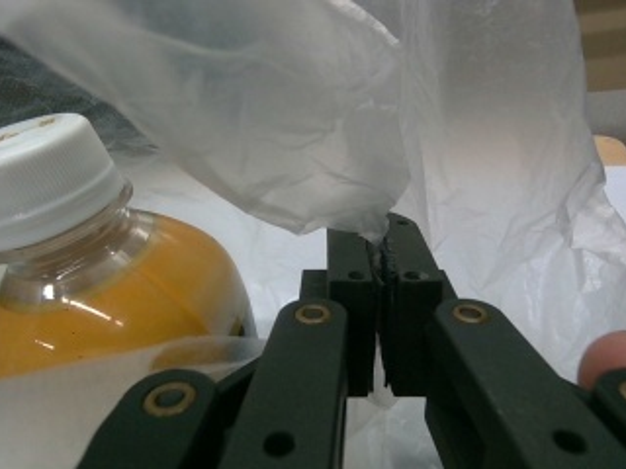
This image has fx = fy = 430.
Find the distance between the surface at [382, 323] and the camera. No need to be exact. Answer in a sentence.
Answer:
Along the camera's viewing axis, the surface at [382, 323] is 9cm out.
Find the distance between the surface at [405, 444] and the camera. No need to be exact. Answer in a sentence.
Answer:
Along the camera's viewing axis, the surface at [405, 444] is 18cm out.
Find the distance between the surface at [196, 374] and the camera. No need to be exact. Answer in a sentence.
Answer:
Along the camera's viewing axis, the surface at [196, 374] is 6cm out.
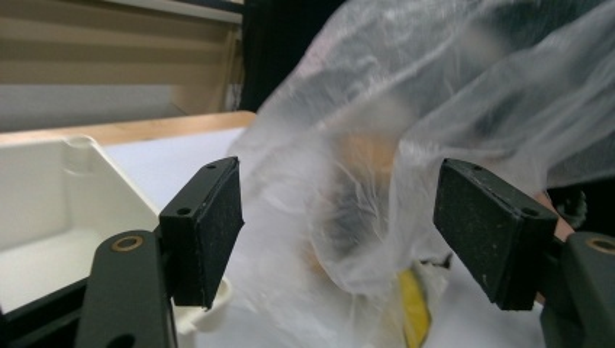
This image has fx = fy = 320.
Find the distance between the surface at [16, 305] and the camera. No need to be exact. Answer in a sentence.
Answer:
Along the camera's viewing axis, the surface at [16, 305] is 21cm out.
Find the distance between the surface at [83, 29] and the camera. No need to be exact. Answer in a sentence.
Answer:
Along the camera's viewing axis, the surface at [83, 29] is 123cm out.
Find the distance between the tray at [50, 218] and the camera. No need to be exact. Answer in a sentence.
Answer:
Along the camera's viewing axis, the tray at [50, 218] is 25cm out.
